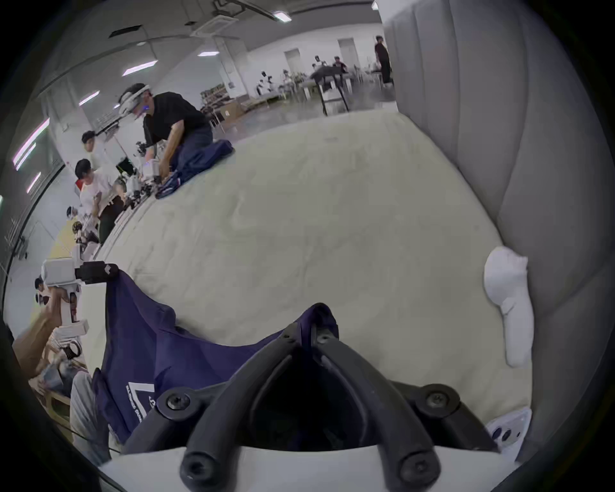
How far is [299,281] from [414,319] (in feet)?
0.489

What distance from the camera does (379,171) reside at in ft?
1.090

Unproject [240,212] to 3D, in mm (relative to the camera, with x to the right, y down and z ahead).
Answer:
(-142, -71, 363)

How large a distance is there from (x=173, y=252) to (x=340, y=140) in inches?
21.05

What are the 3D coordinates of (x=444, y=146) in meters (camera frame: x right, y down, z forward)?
(0.310, -0.226, 0.294)

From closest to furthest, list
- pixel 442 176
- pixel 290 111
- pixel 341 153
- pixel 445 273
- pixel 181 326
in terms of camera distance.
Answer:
1. pixel 445 273
2. pixel 181 326
3. pixel 442 176
4. pixel 341 153
5. pixel 290 111

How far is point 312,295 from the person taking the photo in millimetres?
219

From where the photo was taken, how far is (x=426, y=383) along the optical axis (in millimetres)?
124

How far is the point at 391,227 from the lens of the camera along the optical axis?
24.6 cm

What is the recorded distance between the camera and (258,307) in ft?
0.744

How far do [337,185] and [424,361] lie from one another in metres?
0.312

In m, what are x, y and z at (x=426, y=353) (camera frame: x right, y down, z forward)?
(0.124, 0.112, 0.143)

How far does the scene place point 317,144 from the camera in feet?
1.572

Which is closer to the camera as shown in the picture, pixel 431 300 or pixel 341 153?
pixel 431 300

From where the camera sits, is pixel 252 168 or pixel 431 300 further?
pixel 252 168

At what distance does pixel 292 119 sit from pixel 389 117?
2.826 metres

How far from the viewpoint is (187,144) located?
102.2cm

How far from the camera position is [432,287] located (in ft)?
0.596

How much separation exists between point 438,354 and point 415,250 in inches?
5.29

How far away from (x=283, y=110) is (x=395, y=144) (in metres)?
4.679

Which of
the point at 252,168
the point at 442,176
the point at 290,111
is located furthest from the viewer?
the point at 290,111

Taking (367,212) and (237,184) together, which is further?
(237,184)

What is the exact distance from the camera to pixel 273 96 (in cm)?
559.3
